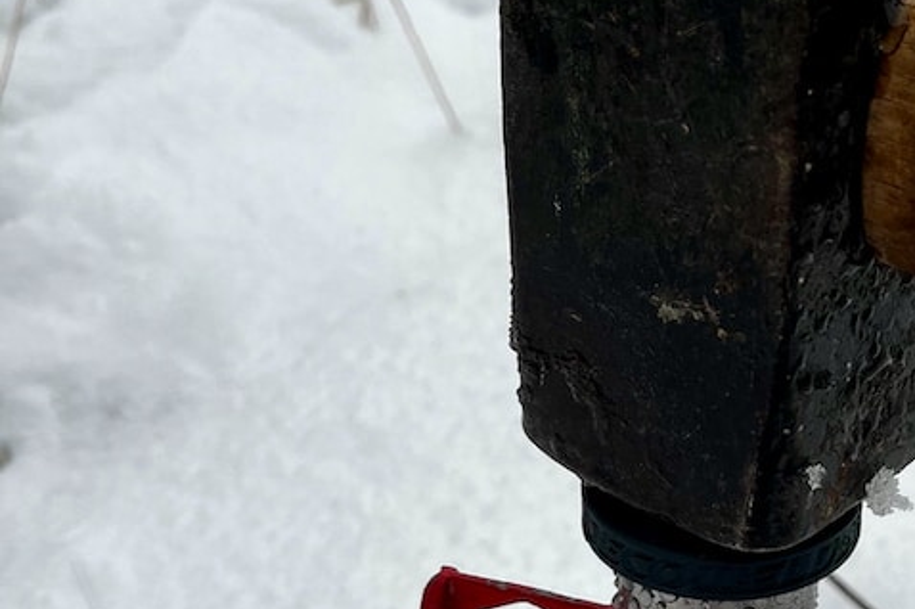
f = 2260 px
i need the depth for the black rubber collar on post near (x=709, y=560)
Give it in inches.
16.9 inches.
how long the black rubber collar on post near (x=709, y=560) is, in inches?
1.9 inches.
